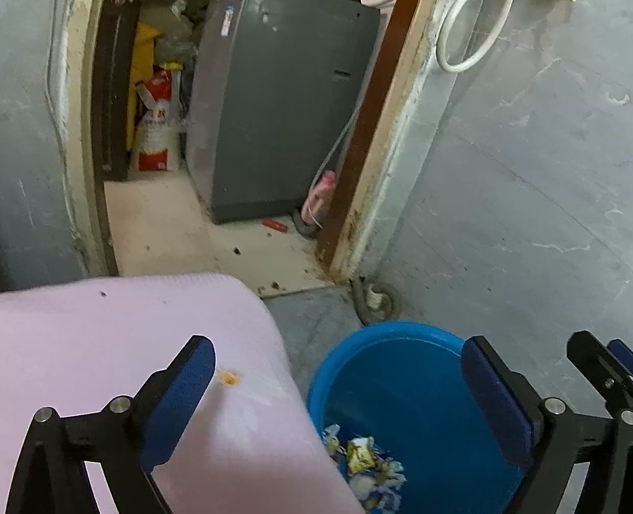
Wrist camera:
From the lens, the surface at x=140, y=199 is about 112 cm away.
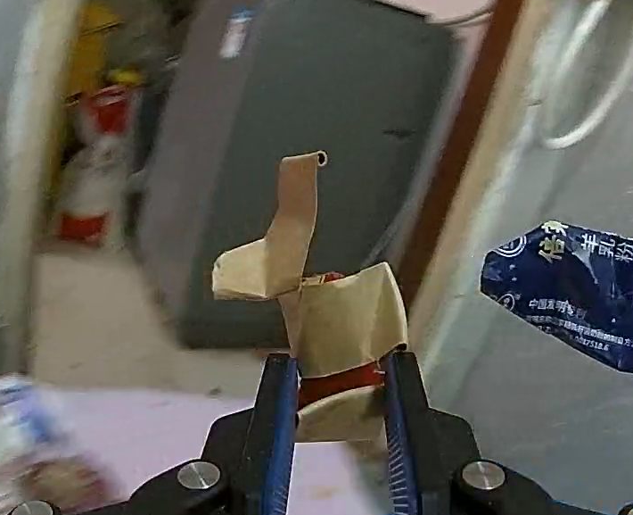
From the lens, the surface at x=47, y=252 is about 142 cm away.
